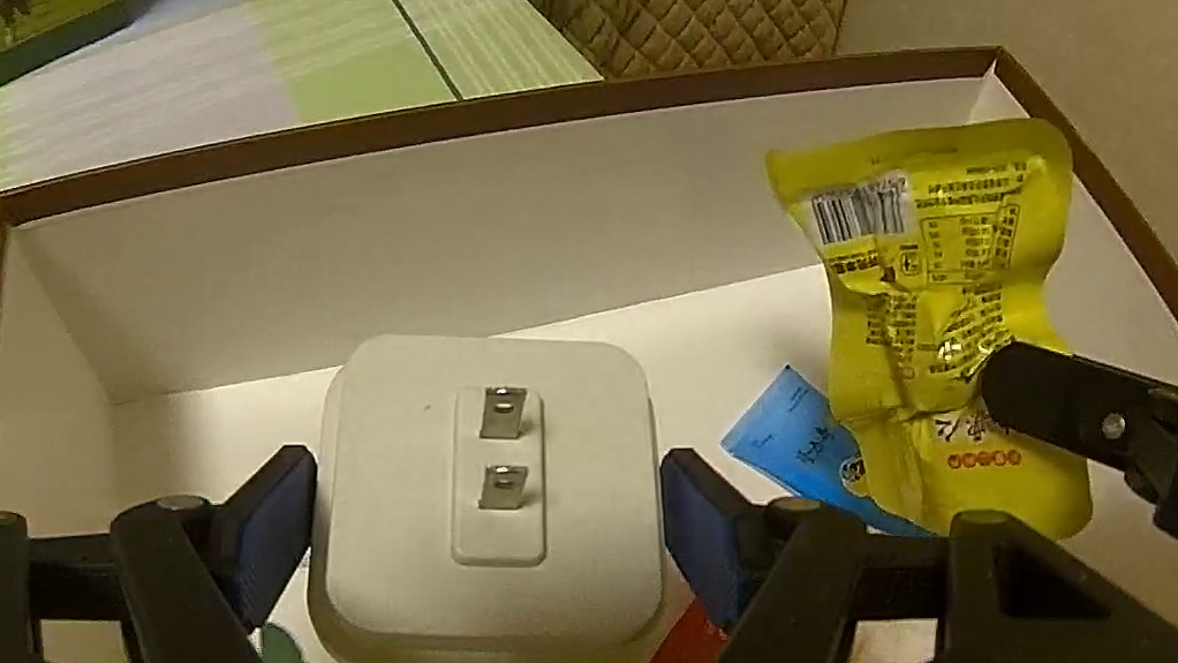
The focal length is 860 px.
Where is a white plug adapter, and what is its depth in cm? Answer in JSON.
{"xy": [491, 491], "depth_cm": 12.8}
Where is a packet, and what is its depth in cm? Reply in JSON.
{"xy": [933, 232], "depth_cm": 18.4}
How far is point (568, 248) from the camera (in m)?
0.295
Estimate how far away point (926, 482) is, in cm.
19.1
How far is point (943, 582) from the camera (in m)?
0.080
